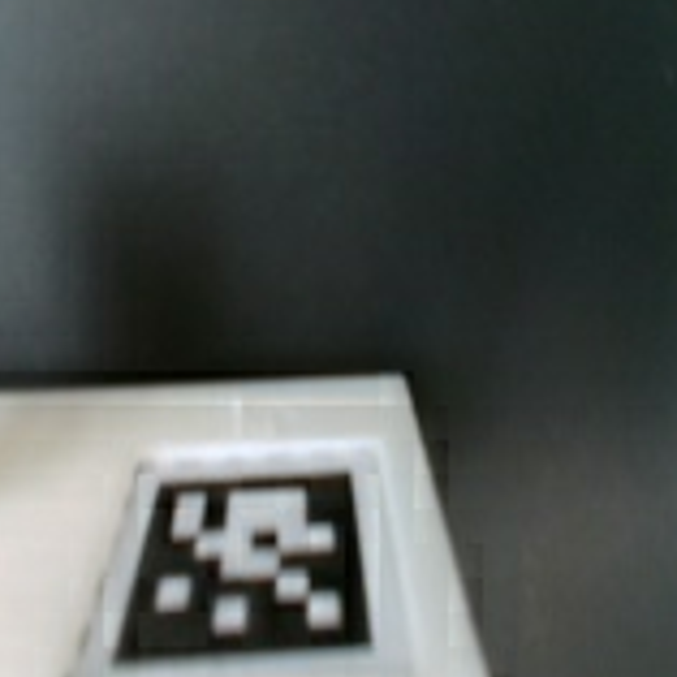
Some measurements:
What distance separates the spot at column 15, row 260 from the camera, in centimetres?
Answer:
8.9 cm
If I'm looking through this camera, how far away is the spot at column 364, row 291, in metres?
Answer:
0.093 m
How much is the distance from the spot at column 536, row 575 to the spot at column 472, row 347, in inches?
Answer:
0.9 in
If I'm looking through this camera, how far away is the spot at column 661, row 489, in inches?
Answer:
4.0 in
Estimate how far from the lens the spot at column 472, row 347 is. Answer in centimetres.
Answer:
9.5 cm
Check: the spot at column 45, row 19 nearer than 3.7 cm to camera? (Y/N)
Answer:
N
